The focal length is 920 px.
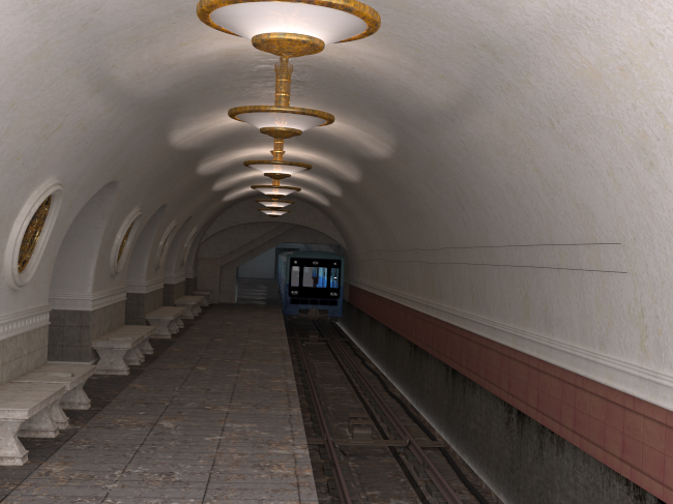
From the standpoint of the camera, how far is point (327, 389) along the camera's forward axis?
21291 mm

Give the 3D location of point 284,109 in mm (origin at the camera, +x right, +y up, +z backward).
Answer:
(-464, 1272, -8217)

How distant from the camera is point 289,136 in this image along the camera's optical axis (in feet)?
28.4

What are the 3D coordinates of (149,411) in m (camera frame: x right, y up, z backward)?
(-2.25, -1.92, -11.10)

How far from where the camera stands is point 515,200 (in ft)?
31.4

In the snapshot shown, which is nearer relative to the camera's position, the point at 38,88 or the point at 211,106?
the point at 38,88

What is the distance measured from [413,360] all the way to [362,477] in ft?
20.0

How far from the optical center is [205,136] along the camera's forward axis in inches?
565

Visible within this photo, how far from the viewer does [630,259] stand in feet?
23.2

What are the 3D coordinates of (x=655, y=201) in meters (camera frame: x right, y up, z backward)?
(2.20, 0.35, -6.27)

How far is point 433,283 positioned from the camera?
16181 mm

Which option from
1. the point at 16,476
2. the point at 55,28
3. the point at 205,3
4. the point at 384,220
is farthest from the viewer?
the point at 384,220

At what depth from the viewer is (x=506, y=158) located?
29.5 feet

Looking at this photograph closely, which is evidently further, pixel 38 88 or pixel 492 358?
pixel 492 358

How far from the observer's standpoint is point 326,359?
90.0 feet

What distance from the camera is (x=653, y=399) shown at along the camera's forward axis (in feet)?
22.2

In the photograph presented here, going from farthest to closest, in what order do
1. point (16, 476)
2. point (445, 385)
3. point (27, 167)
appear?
point (445, 385), point (27, 167), point (16, 476)

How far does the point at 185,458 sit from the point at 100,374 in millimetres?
5881

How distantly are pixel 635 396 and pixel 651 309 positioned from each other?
80 centimetres

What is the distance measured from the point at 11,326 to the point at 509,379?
5.66m

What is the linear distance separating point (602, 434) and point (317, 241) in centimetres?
2768

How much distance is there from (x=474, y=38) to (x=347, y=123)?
247 inches
